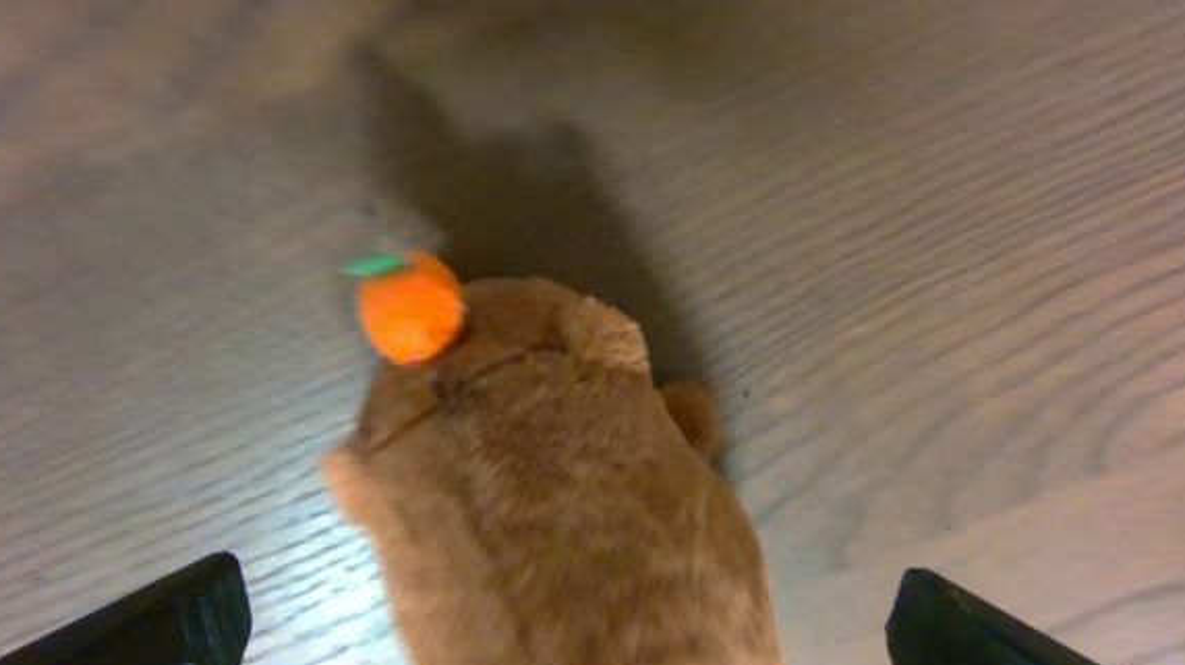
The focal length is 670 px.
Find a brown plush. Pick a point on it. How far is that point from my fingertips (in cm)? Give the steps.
Where the fingertips would meet: at (562, 617), depth ≈ 9.5 cm
Brown plush: at (531, 487), depth ≈ 12.2 cm
Forward = object depth - fingertip depth = 12.2 - 9.5 = 2.7 cm
Right of the fingertips ≈ -0.6 cm
Down from the fingertips ≈ -1.4 cm
Total distance = sqrt(forward^2 + right^2 + down^2) = sqrt(2.7^2 + (-0.6)^2 + (-1.4)^2) = 3.1 cm
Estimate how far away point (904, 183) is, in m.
0.177
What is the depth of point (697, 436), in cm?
18.3
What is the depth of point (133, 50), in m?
0.153
